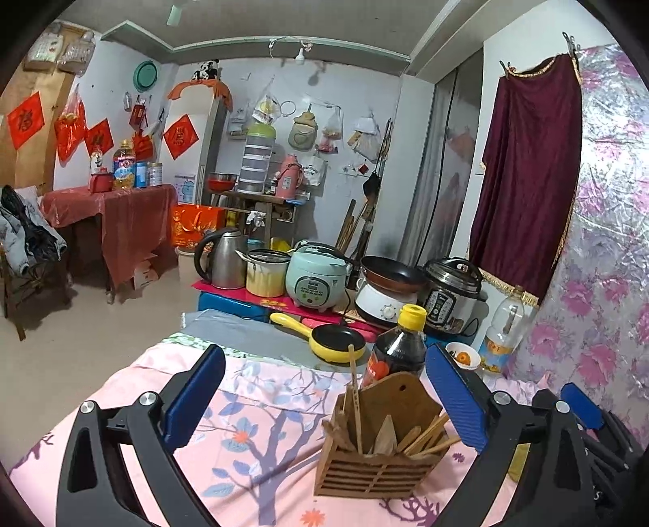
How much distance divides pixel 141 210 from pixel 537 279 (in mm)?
2043

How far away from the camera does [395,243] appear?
2.191 meters

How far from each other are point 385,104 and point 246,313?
2.205m

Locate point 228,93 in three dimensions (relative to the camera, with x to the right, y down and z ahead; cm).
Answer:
(-92.9, -175.6, 178.2)

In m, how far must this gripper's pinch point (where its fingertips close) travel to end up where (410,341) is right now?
0.192

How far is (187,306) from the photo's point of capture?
1.524m

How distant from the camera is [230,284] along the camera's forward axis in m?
0.902

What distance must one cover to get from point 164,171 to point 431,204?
8.221 ft

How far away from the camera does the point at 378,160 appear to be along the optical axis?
2.082m

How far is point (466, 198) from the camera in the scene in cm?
111.5

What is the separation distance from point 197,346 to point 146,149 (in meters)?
2.498

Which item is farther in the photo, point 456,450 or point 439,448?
point 456,450

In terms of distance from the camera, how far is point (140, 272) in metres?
1.494

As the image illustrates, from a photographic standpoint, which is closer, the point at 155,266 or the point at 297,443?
the point at 297,443

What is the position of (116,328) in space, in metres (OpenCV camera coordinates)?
(-1.255, 0.311, 1.077)

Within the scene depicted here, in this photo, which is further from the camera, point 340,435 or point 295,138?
point 295,138

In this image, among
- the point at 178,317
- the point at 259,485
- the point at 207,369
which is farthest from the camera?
the point at 178,317

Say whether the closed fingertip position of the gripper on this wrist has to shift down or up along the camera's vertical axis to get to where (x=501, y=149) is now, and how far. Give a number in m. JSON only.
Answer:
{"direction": "up", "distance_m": 0.576}

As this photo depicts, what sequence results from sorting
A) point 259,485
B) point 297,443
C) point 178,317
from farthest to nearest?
point 178,317 > point 297,443 > point 259,485

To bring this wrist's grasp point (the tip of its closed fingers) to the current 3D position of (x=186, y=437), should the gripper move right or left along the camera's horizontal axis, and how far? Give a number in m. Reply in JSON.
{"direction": "left", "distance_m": 0.049}

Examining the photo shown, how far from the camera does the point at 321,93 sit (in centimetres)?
189.5

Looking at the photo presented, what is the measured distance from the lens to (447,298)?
800mm

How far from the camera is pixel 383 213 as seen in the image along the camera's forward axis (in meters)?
2.116

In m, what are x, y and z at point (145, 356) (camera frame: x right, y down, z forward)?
(-0.393, 0.176, 0.418)

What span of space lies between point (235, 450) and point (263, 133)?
2052mm

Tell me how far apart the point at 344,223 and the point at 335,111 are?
1095 millimetres

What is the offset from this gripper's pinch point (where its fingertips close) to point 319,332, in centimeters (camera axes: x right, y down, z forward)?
(-1.7, 11.8, 53.4)
